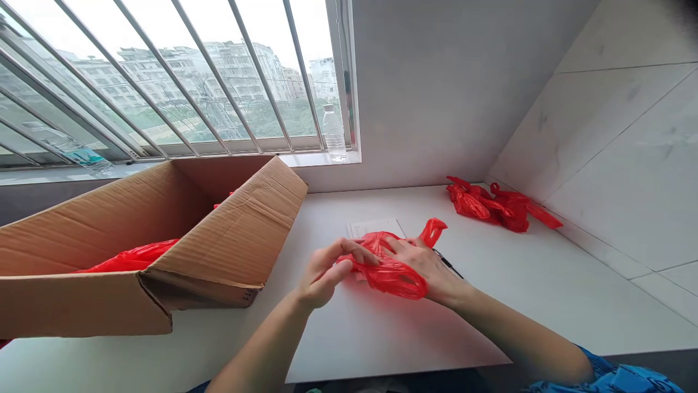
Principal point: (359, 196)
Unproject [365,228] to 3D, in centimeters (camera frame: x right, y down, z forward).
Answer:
(1.8, 13.0, 52.1)

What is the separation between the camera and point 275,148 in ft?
2.428

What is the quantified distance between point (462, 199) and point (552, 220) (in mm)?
206

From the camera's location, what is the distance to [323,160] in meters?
0.758

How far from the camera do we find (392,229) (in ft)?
1.687

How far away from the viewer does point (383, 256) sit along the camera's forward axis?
0.268 meters

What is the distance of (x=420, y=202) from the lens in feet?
2.059

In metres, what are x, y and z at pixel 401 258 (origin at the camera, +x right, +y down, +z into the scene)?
(0.070, 0.138, 0.287)

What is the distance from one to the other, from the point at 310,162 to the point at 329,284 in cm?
68.8

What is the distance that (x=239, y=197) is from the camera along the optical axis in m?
0.325

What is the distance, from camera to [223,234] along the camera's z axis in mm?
268

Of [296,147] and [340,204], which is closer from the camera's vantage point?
[340,204]

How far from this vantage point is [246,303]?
34.8cm

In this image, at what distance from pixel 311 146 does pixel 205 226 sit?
0.681 m

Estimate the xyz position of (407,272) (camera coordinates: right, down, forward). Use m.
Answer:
(0.058, 0.123, 0.210)

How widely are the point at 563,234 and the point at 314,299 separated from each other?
693 mm

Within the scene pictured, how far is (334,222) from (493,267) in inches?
20.35

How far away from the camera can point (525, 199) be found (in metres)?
0.525

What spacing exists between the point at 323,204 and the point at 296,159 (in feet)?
1.061
